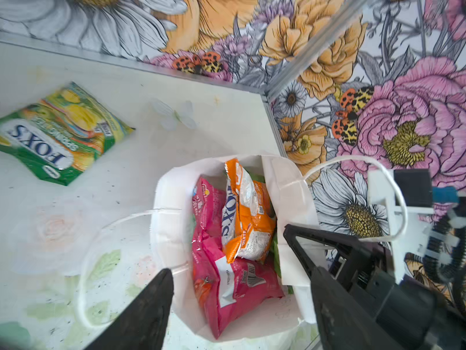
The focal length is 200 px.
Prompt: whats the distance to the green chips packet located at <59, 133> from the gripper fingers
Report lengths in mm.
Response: 400 mm

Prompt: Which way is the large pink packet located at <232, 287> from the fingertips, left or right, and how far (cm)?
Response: 1.3 cm to the left

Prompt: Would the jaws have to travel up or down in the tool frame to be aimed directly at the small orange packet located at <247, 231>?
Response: Down

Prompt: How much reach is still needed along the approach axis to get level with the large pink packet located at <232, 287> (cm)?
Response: 9.6 cm

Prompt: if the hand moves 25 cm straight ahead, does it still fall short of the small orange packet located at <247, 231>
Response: No

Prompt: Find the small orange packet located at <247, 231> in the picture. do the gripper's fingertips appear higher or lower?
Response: Lower

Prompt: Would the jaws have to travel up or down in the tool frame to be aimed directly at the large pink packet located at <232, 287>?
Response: Down

